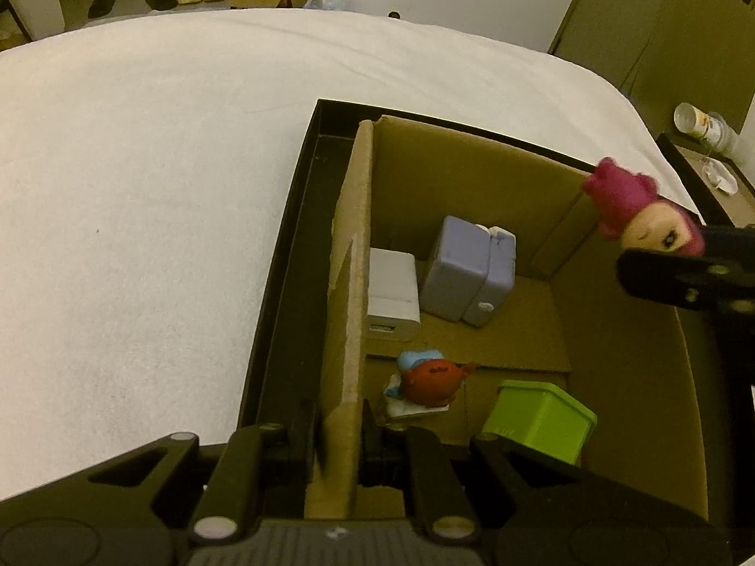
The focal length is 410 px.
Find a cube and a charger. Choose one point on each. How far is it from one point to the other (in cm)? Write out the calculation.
Cube: at (541, 428), depth ~ 15.1 cm
Charger: at (393, 296), depth ~ 20.9 cm
Difference in the image plane ~ 8.0 cm
Depth difference = 20.9 - 15.1 = 5.8 cm
Distance = sqrt(difference in the image plane**2 + depth difference**2) = sqrt(8.0**2 + 5.8**2) = 9.9 cm
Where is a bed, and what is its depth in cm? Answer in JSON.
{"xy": [95, 208], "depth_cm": 25.3}
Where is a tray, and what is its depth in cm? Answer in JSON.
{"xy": [281, 274], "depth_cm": 23.7}
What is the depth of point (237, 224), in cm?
25.9
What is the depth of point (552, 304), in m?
0.248
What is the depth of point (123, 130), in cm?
29.6
